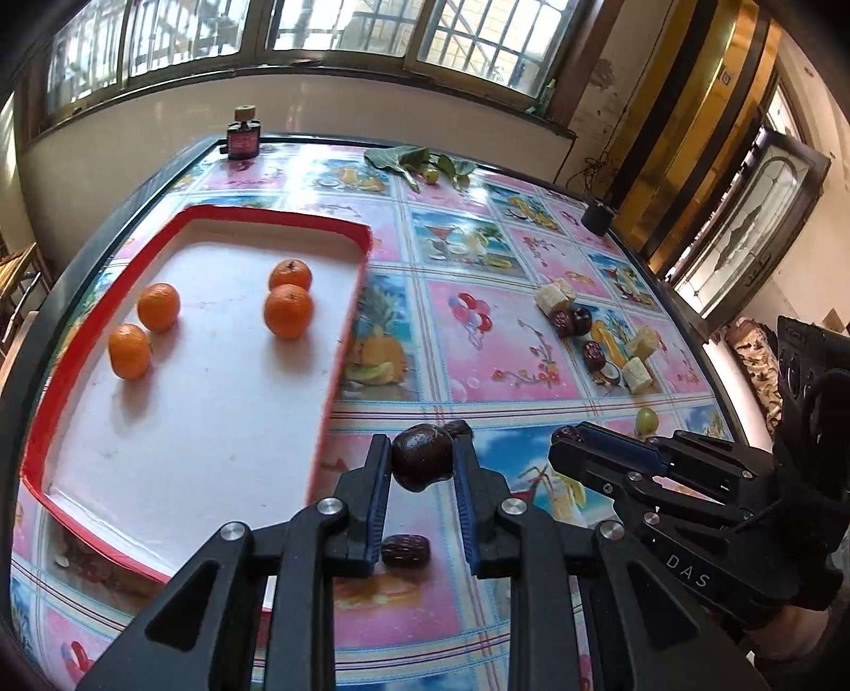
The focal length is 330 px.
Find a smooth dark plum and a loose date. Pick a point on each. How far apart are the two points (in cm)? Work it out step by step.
Smooth dark plum: at (423, 456), depth ≈ 11.5 cm
Loose date: at (405, 550), depth ≈ 13.9 cm
Gap across the image ≈ 5.8 cm
Depth gap = 13.9 - 11.5 = 2.4 cm
Straight-line distance = √(gap across the image² + depth gap²) = √(5.8² + 2.4²) = 6.3 cm
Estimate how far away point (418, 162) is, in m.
0.44
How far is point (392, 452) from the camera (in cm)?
12.1
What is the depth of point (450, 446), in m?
0.12
